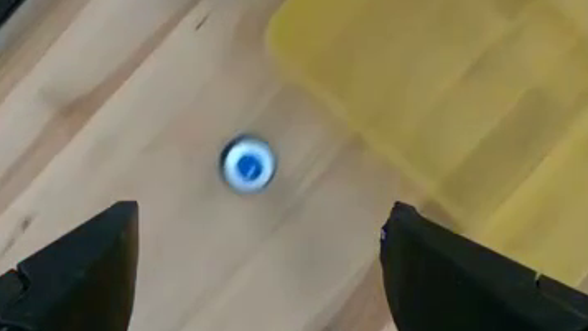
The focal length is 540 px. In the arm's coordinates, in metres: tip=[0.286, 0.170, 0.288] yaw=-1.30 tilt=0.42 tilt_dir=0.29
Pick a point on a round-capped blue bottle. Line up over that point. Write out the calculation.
Round-capped blue bottle: pixel (249, 162)
Going straight down, the gripper lands at: (239, 193)
Gap right in the image: about 0.007 m
Gap up in the image: about 0.023 m
Image right, in the arm's axes = (cos(yaw), sin(yaw)) = (cos(-1.30), sin(-1.30)) = (0.267, -0.964)
Image up, in the arm's axes = (-sin(yaw), cos(yaw)) = (0.964, 0.267)
Move = gap right * image right + gap up * image up = 0.007 * (0.267, -0.964) + 0.023 * (0.964, 0.267) = (0.024, -0.001) m
Target = tip + move = (0.286, 0.170) + (0.024, -0.001) = (0.310, 0.169) m
Length of the move = sqrt(0.024^2 + (-0.001)^2) = 0.024 m
Lined up before the move (within 0.02 m)? 0.024 >= 0.02, so no
